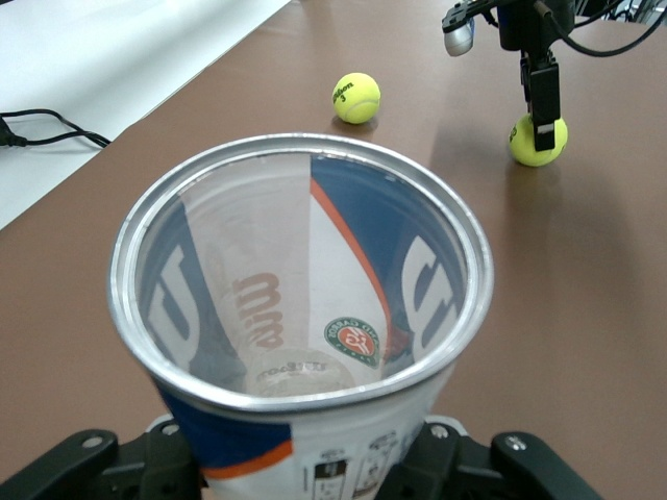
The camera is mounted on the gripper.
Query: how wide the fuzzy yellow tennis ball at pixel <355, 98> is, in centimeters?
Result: 6 cm wide.
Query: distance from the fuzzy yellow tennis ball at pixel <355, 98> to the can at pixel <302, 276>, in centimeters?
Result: Estimated: 46 cm.
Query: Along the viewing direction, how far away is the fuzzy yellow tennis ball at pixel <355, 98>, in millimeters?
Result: It's roughly 541 mm from the lens.
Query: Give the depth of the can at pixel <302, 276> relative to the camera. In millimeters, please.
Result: Its depth is about 140 mm.
